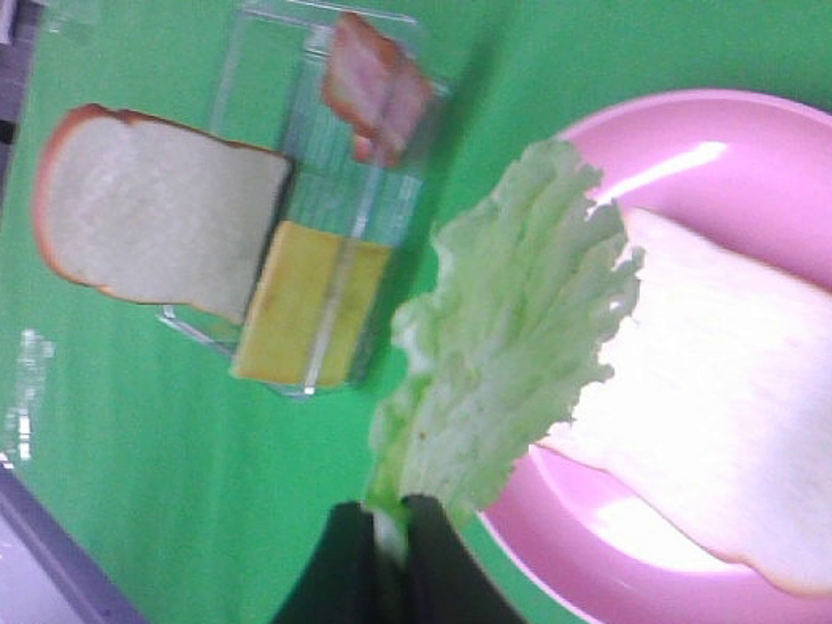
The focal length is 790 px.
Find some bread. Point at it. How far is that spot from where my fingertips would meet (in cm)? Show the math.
Where the fingertips would meet: at (371, 559), depth ~ 12.0 cm
Bread: at (735, 413), depth ~ 28.0 cm
Ahead = object depth - fingertip depth = 28.0 - 12.0 = 16.0 cm
Right of the fingertips ~ 12.8 cm
Down from the fingertips ~ -1.0 cm
Distance = sqrt(ahead**2 + right**2 + down**2) = sqrt(16.0**2 + 12.8**2 + (-1.0)**2) = 20.5 cm
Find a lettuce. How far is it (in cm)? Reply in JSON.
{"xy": [537, 281], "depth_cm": 12.5}
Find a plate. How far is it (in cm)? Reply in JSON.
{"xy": [774, 178], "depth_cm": 30.0}
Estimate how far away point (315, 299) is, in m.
0.38
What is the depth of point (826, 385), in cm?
26.5
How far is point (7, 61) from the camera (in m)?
2.15
